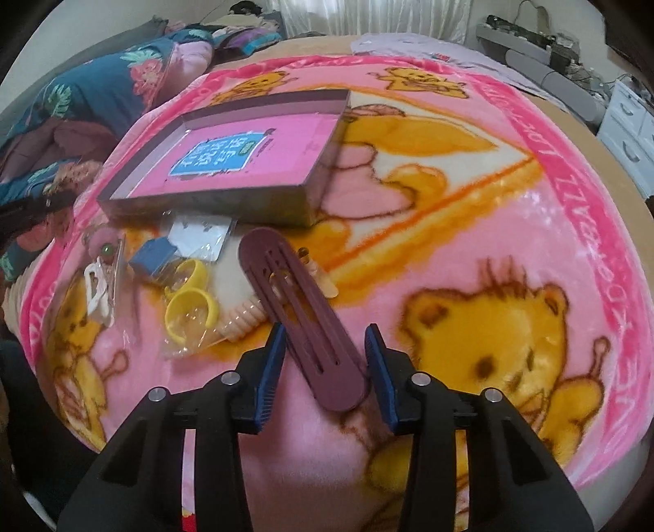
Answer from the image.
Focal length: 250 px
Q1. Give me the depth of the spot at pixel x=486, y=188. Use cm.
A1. That's 19.8 centimetres.

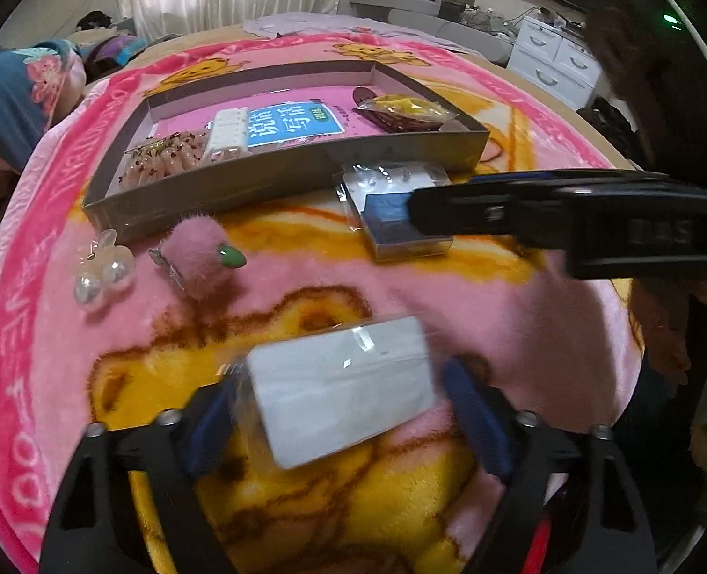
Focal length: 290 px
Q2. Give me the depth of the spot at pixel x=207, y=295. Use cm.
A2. That's 12.1 centimetres.

